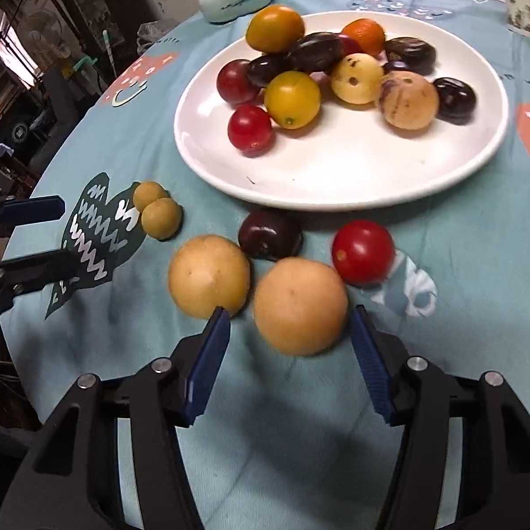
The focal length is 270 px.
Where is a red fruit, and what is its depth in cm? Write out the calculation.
Location: (361, 248)
Edge pixels: (363, 220), (363, 285)
Size in the image = 285 - 220 = 65 px
Real size ≈ 2.9 cm
Depth = focal length * real size / size in the image = 270 * 2.9 / 65 = 12.0 cm
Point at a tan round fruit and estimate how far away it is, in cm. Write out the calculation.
Location: (300, 306)
Edge pixels: (288, 354), (311, 260)
Size in the image = sqrt((311 - 288)^2 + (354 - 260)^2) = 97 px
Real size ≈ 4.2 cm
Depth = focal length * real size / size in the image = 270 * 4.2 / 97 = 11.7 cm
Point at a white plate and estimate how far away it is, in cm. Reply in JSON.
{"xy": [347, 161], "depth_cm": 15.9}
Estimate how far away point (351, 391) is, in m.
0.112
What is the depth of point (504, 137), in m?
0.144
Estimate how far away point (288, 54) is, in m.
0.148
